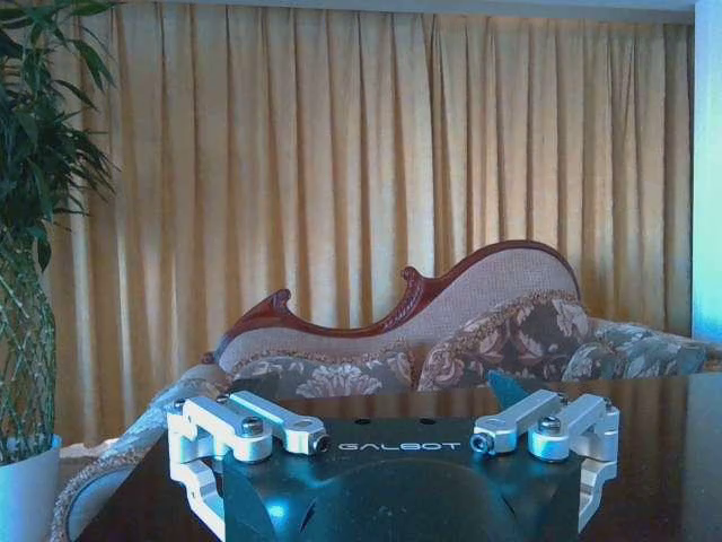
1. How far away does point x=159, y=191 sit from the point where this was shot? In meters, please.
2.32 meters
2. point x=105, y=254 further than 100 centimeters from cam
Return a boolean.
True
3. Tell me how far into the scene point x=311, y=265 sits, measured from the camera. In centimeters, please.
244 centimeters
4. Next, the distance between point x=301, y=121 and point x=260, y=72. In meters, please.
0.33 meters
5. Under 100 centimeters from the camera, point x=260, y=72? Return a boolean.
False
